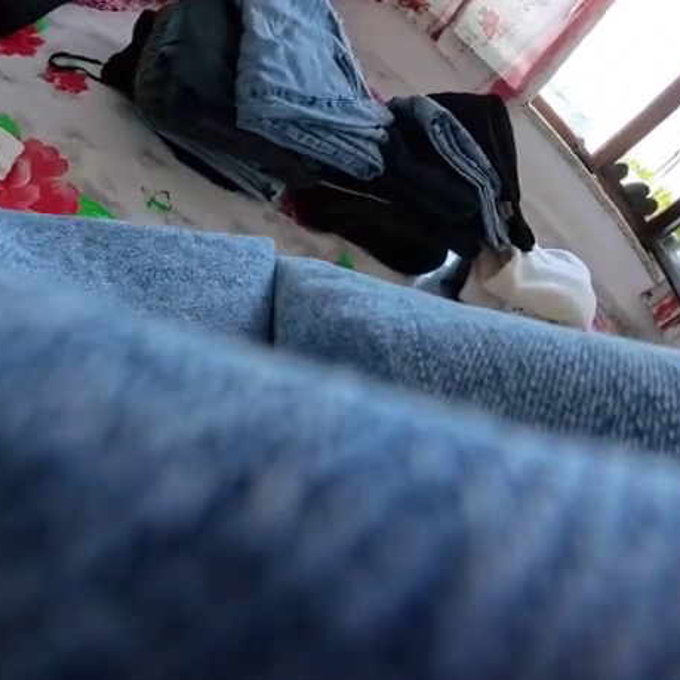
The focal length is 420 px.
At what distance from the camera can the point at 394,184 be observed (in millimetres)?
752

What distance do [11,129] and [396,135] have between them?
0.672 m

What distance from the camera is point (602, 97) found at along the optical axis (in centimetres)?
169.4

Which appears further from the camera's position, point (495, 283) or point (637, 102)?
point (637, 102)

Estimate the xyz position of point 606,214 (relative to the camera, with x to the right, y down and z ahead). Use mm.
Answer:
(1348, -556, 1810)

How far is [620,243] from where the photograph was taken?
1898 mm

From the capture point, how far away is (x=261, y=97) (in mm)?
485

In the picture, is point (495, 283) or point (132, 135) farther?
point (495, 283)

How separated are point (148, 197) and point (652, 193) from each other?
8.583 ft

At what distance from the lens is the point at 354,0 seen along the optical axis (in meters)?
1.438

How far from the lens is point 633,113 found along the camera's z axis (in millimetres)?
1717

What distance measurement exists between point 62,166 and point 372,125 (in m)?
0.513

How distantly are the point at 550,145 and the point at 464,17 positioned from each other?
0.679 meters

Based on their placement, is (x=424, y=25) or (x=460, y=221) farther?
(x=424, y=25)

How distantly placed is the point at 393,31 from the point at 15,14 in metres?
1.569

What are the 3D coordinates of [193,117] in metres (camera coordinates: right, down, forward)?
(-0.223, -0.340, 0.557)

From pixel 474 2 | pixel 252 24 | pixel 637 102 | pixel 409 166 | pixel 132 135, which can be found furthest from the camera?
pixel 637 102

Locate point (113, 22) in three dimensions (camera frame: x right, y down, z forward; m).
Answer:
(-0.519, -0.729, 0.691)

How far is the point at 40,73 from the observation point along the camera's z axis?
504mm

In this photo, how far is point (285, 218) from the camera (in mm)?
746

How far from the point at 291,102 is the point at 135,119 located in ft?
1.033

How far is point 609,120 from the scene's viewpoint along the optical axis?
1.782 m

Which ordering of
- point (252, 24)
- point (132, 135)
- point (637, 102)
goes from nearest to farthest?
point (252, 24)
point (132, 135)
point (637, 102)
